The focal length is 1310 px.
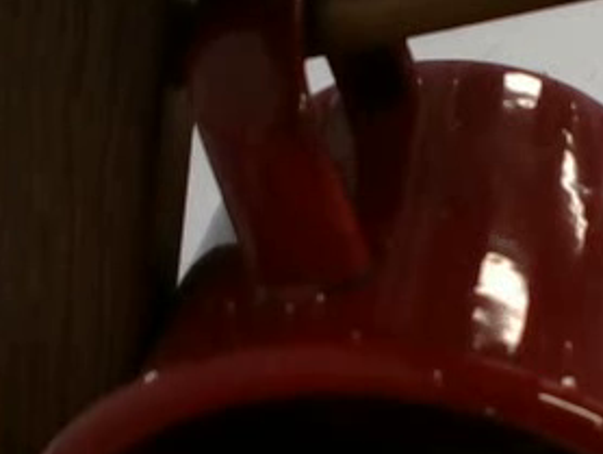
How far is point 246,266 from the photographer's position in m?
0.164

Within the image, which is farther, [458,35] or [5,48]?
[458,35]

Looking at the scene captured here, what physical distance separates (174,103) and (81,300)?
3.4cm

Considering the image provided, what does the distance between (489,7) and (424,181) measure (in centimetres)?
3.2

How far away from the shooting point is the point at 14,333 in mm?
191

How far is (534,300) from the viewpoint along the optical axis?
0.154m

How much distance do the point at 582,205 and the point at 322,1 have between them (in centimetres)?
4.7

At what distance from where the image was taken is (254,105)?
151 mm

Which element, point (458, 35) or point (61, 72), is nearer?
point (61, 72)

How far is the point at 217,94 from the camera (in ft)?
0.500

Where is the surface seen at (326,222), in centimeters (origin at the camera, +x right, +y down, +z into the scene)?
(0.3, -0.1, 15.5)

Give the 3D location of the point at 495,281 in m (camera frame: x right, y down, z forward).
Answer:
(0.023, 0.006, 0.156)

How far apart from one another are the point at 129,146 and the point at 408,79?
0.046 metres

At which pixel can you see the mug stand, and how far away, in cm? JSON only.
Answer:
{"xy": [85, 116], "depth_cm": 16.3}

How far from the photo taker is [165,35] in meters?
0.156

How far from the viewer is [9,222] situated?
0.178m

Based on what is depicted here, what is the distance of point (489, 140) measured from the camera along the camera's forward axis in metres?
0.180

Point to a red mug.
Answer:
(424, 396)

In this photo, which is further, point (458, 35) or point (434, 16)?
point (458, 35)
